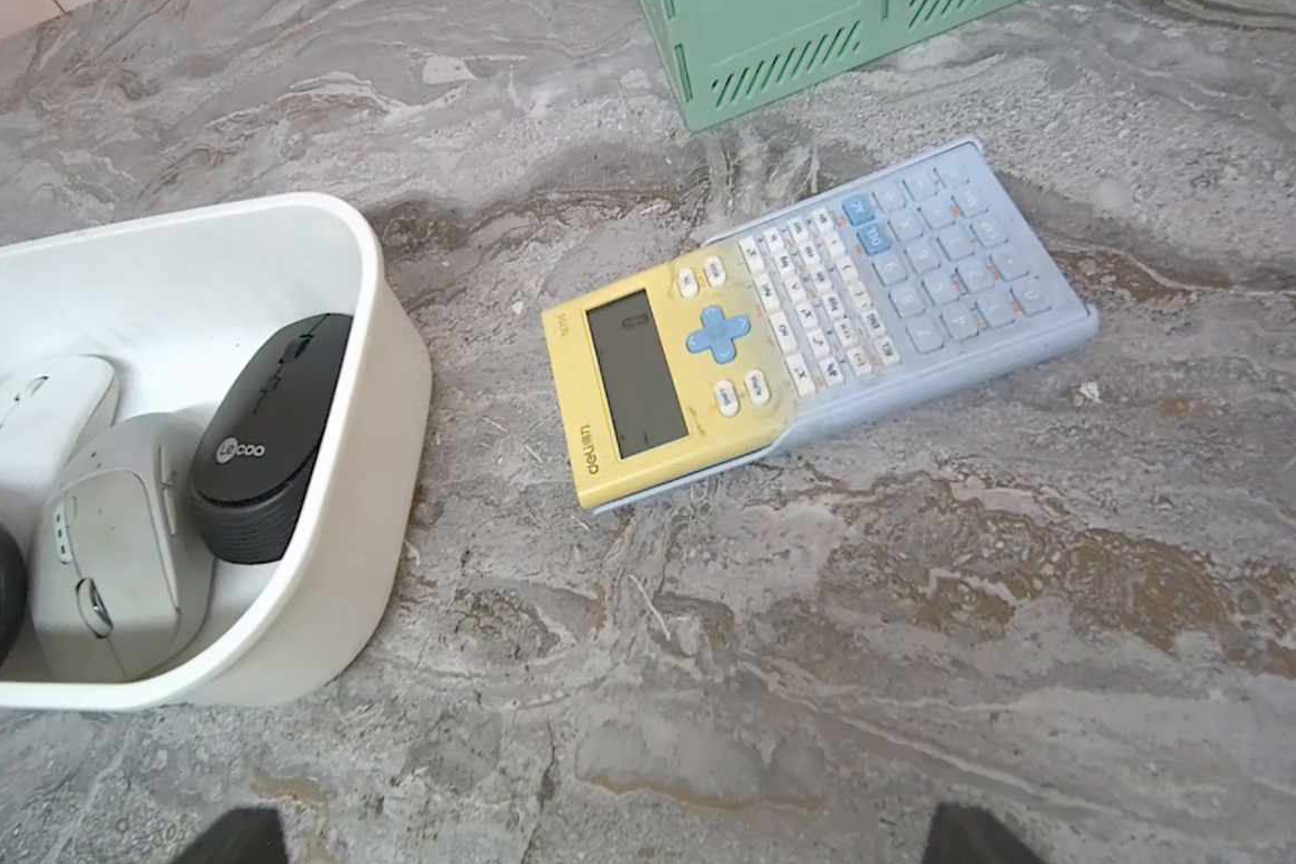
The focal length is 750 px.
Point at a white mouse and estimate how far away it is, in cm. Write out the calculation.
Location: (118, 554)
Endpoints: (34, 547), (204, 547)
Size in pixels = 204 - 34 = 170 px
Real size ≈ 5.8 cm
Distance from the camera = focal length * real size / size in pixels = 750 * 5.8 / 170 = 25.6 cm
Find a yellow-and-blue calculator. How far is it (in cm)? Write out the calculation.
Location: (890, 292)
Endpoints: (560, 403), (1036, 238)
Size in pixels = sqrt((1036 - 560)^2 + (403 - 238)^2) = 504 px
Real size ≈ 16.3 cm
Distance from the camera = focal length * real size / size in pixels = 750 * 16.3 / 504 = 24.3 cm
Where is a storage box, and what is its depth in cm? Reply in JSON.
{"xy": [171, 292], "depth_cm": 31.4}
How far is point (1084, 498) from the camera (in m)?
0.216
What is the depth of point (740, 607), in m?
0.230
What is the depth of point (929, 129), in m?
0.290
